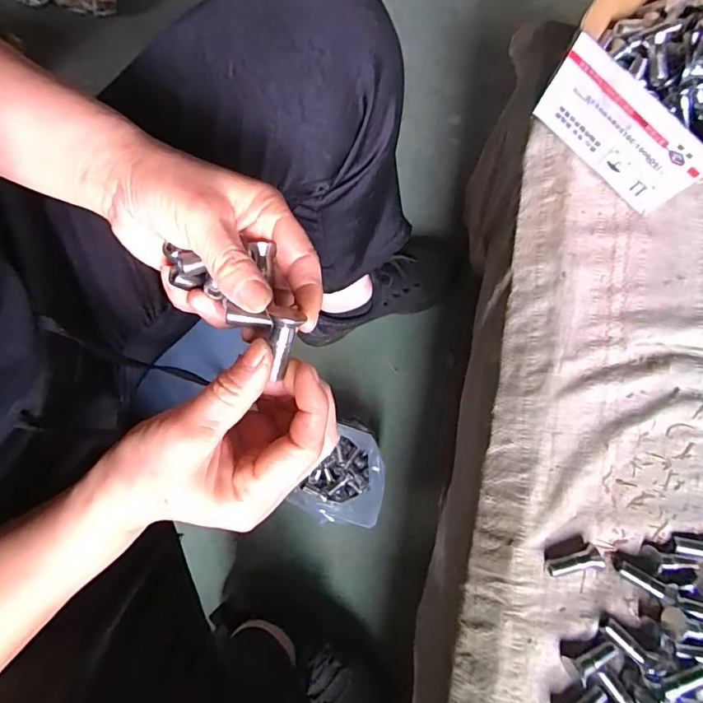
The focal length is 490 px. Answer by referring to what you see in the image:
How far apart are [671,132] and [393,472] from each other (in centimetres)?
49.6

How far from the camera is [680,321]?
38.0cm

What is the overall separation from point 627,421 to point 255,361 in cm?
29.0

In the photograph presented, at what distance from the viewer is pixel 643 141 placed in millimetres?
347

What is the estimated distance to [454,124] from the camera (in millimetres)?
764

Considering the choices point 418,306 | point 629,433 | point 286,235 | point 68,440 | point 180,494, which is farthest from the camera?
point 418,306

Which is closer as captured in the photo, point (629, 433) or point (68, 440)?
point (68, 440)

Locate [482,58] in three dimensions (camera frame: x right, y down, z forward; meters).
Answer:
(0.212, -0.473, 0.786)

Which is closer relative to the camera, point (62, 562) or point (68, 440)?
point (62, 562)

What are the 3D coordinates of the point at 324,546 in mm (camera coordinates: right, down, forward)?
(-36, 259, 646)

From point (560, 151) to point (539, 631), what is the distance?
371mm

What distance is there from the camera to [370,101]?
0.318m

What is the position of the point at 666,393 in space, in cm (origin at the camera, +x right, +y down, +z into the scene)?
(23.9, 3.2, 37.0)

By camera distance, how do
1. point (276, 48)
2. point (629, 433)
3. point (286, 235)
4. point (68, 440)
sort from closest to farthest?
1. point (286, 235)
2. point (276, 48)
3. point (68, 440)
4. point (629, 433)

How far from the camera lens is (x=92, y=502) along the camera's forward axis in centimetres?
22.4

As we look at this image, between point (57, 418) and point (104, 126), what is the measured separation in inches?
7.28

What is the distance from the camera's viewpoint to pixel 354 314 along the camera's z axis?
60.7cm

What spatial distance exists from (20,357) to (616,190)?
449mm

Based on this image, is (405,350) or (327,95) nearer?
(327,95)

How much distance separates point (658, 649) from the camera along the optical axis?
32.4 cm

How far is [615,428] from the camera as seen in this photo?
361 mm

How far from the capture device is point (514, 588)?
0.341m

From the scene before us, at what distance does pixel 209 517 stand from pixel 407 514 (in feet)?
1.580
